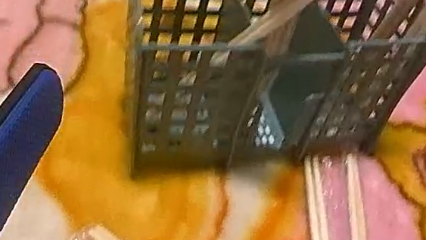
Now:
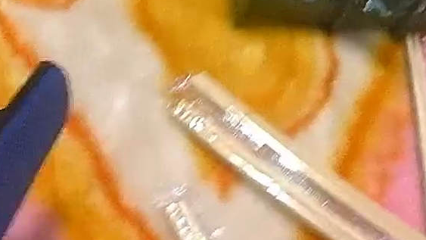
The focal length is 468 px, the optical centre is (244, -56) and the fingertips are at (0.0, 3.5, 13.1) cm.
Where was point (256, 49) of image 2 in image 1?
[150, 197]
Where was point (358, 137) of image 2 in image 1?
out of view
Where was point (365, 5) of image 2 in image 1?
[255, 141]
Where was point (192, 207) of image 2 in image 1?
out of view
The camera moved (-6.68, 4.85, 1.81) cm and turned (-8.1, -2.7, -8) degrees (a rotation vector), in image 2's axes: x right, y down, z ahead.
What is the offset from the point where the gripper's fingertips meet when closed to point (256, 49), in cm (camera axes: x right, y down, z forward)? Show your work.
Same point in image 1: (150, 197)
Lens distortion: too large to triangulate
Estimated depth ≈ 24.3 cm
Right of the camera = (x - centre x) * depth / focal length = (256 - 244) * 24.3 / 468 = 0.6 cm
Down from the camera = (y - centre y) * depth / focal length = (49 - (-56)) * 24.3 / 468 = 5.5 cm
Offset = (right, down, depth) - fingertips = (0.6, 5.5, 24.3) - (0.0, 3.5, 13.1) = (0.6, 2.0, 11.2) cm
If I closed now, would that point be between the fingertips? no
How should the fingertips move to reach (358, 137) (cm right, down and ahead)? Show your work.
Same point in image 1: out of view, so can't triangulate
Estimated depth ≈ 21.7 cm
Right of the camera ≈ 5.7 cm
Down from the camera ≈ 9.8 cm
Offset = (right, down, depth) - fingertips = (5.7, 9.8, 21.7) - (0.0, 3.5, 13.1) = (5.7, 6.3, 8.6) cm
If I closed now, would that point be between the fingertips? no
